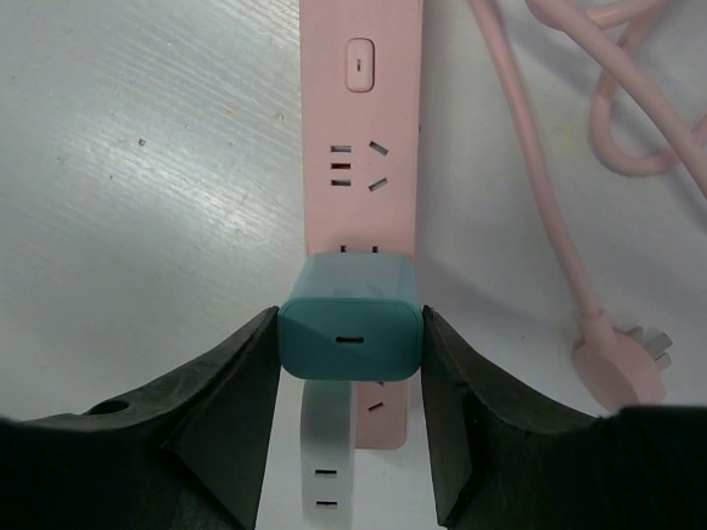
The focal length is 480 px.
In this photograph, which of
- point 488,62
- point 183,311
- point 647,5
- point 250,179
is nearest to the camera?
point 647,5

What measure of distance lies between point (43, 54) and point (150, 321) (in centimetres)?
12.8

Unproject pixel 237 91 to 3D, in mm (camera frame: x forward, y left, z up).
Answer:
(204, 49, 74)

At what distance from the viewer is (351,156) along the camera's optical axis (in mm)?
181

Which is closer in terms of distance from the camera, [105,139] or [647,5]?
[647,5]

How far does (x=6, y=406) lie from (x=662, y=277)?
341 mm

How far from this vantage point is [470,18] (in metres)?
0.187

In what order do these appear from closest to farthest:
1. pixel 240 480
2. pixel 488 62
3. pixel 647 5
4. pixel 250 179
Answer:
pixel 240 480 < pixel 647 5 < pixel 488 62 < pixel 250 179

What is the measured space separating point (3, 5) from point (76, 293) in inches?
5.08

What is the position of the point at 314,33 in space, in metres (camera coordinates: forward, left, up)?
(0.170, 0.014, 0.083)

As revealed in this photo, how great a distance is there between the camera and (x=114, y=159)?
21.8 cm

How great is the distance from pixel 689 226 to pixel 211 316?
22.3cm

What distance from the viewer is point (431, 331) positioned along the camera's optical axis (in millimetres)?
122

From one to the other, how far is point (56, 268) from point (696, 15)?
0.301 m

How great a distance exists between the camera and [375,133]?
6.98 inches

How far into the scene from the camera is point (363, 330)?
0.135 m

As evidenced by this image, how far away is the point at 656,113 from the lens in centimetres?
15.8

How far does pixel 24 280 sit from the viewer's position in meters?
0.240

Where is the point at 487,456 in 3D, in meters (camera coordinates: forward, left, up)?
(0.063, -0.018, -0.026)

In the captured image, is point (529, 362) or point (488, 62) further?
point (529, 362)

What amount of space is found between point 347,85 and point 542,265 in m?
0.116

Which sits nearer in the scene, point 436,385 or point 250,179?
point 436,385

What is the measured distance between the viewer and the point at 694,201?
0.653 ft
